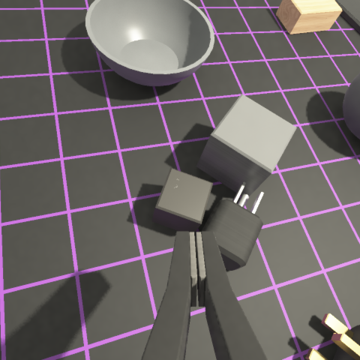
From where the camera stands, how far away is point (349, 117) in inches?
8.76

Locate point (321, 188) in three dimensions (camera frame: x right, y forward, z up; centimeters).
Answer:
(10.7, 21.6, -0.7)

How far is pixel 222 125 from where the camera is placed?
0.172m

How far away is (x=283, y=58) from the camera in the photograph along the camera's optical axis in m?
0.275

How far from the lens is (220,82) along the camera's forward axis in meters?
0.247

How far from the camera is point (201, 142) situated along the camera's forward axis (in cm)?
21.6

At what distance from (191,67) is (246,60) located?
90mm

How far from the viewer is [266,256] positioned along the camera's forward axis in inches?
7.29

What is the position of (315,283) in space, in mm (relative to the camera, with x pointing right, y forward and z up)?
(87, 183, -66)

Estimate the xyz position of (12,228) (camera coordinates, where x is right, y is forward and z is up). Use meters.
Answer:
(-0.096, 0.168, -0.028)

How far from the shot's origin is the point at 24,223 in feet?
0.557

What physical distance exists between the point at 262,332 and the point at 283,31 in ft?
0.916

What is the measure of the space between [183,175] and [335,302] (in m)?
0.125

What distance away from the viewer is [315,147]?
0.233 m

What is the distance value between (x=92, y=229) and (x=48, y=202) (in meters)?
0.032

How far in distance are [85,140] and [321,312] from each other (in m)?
0.189

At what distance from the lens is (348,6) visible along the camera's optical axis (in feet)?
1.050
